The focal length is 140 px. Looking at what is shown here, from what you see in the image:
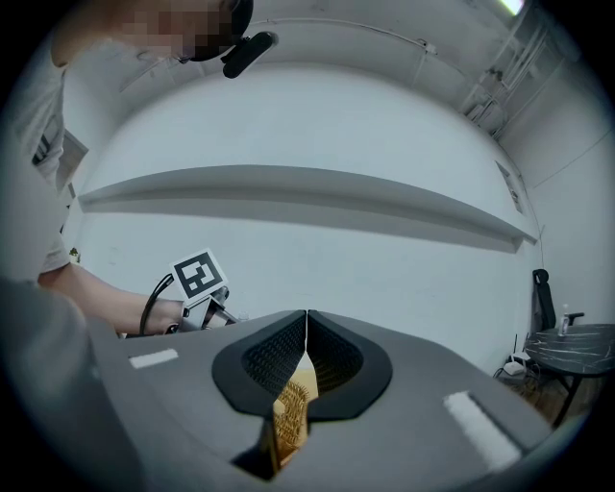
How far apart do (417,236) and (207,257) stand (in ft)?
2.601

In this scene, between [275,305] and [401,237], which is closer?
[275,305]

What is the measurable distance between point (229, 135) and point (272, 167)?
1.048ft

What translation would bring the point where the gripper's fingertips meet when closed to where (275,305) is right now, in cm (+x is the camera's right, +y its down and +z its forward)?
(-11.7, 18.6, 40.8)

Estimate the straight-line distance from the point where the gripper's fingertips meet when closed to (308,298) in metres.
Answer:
0.448

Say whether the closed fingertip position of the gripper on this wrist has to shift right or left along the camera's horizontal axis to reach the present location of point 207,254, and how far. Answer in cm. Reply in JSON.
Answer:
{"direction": "left", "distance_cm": 14.2}

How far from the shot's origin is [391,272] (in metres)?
0.557

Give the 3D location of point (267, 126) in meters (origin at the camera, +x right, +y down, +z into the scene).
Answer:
(-0.184, -0.526, 0.544)

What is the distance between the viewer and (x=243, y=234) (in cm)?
58.1

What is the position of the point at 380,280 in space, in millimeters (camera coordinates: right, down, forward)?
(294, 156, 548)

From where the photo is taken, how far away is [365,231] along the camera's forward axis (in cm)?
60.1

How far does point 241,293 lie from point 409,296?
699 mm

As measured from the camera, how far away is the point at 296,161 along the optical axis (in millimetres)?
482

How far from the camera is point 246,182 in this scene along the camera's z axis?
581mm

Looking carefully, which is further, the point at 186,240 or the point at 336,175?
the point at 186,240

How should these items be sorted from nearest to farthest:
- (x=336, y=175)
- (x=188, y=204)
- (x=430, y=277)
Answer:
1. (x=336, y=175)
2. (x=430, y=277)
3. (x=188, y=204)

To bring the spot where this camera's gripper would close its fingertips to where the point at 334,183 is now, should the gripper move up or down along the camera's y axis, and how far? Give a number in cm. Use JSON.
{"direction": "up", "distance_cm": 28.7}

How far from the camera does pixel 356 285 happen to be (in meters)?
0.540

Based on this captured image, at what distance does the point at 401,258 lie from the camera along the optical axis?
0.573 meters

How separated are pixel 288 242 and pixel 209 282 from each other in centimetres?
41.6

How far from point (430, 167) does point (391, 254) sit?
1.512 feet

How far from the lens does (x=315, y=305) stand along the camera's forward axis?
0.519 m

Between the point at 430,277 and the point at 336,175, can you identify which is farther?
the point at 430,277

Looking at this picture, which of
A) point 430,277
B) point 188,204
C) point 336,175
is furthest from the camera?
point 188,204

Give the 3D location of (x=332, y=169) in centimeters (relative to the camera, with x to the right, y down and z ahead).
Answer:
(8.4, -25.5, 47.6)

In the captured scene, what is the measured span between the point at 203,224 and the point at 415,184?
934 mm

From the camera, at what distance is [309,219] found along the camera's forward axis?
0.607m
